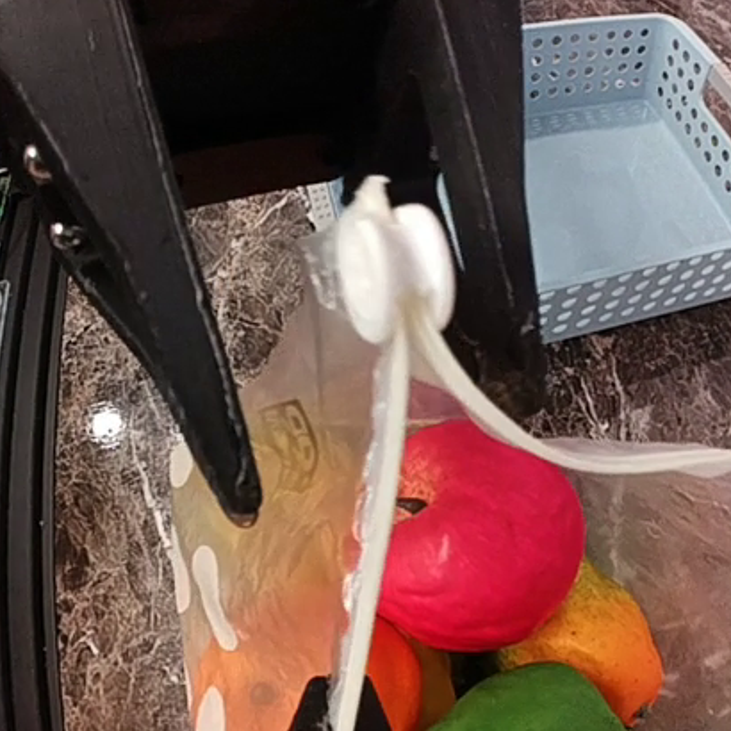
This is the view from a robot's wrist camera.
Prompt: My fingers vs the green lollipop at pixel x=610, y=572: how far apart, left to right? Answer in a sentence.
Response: I don't see any green lollipop in this image.

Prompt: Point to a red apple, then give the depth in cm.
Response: x=484, y=528, 15.7 centimeters

